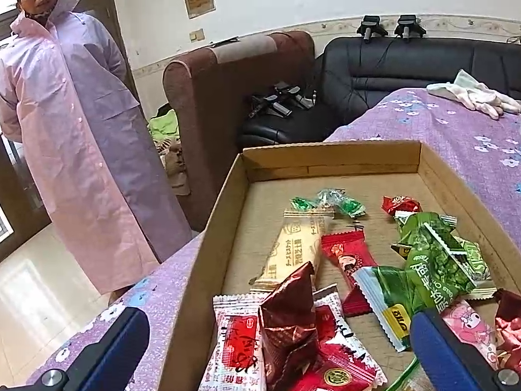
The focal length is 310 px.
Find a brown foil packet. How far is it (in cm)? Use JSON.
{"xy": [286, 313], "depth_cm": 15.2}
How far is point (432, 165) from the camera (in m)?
0.29
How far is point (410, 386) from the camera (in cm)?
12.5
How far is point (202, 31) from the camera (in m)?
2.15
